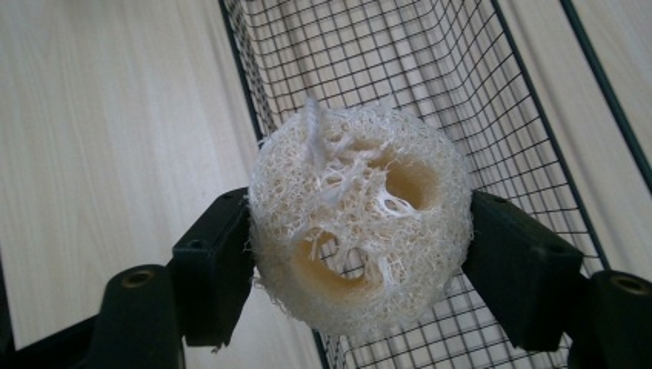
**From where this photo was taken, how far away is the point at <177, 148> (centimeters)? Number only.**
26.8

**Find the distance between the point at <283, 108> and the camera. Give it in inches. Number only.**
10.5

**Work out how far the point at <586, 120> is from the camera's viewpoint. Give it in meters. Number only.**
0.246

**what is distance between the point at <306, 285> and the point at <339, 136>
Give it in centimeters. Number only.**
3.4

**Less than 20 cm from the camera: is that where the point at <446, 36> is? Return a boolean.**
false

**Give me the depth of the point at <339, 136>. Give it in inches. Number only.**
2.9

